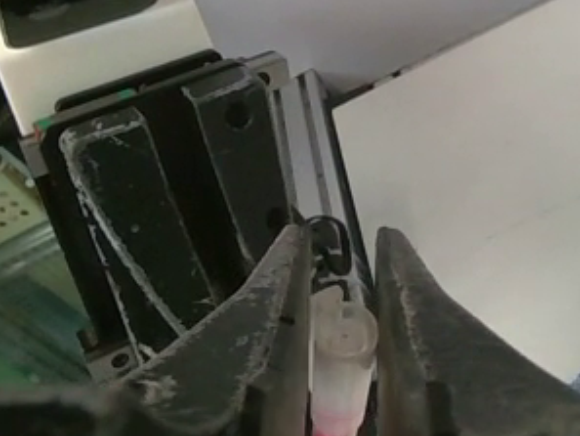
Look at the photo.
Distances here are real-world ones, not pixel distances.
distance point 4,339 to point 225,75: 71.9 cm.
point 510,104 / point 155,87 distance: 47.1 cm.
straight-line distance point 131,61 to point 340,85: 60.6 cm.
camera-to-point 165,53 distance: 22.0 cm.
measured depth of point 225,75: 21.3 cm.
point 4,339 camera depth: 85.2 cm.
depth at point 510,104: 62.3 cm.
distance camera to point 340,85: 80.7 cm.
